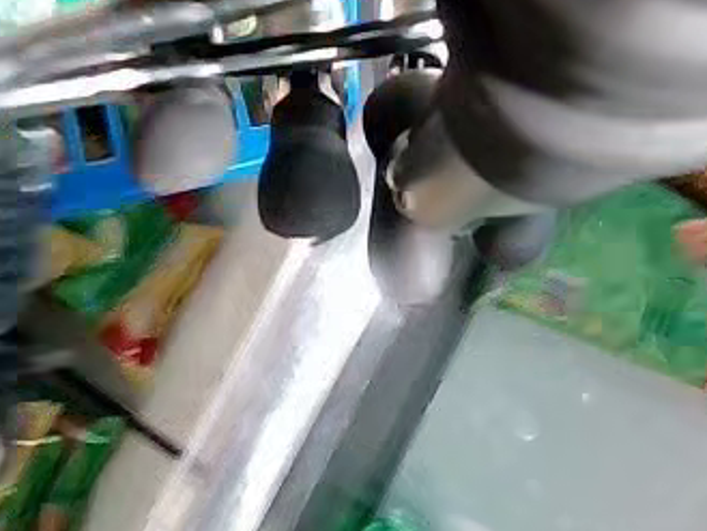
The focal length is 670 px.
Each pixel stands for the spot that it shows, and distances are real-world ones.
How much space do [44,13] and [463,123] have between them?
0.695ft

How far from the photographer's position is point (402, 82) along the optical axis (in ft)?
0.424

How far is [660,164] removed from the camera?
0.076m

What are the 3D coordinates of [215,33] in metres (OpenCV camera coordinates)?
(-0.024, -0.040, 0.114)

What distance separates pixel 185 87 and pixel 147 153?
14mm

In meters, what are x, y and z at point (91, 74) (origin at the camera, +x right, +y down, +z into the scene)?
(-0.047, -0.034, 0.116)

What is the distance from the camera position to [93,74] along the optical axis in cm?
11.6

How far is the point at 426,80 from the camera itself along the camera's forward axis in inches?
5.01

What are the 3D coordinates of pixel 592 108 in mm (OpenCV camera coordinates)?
(23, -15, 67)

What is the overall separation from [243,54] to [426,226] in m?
0.046

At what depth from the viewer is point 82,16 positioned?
10.5 cm

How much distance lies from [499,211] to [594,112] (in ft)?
0.101

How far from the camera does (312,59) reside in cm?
12.6

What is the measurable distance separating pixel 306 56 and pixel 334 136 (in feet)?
0.052

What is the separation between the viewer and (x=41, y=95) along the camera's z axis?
124 millimetres

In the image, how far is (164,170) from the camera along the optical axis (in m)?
0.118

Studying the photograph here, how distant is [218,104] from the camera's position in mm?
120
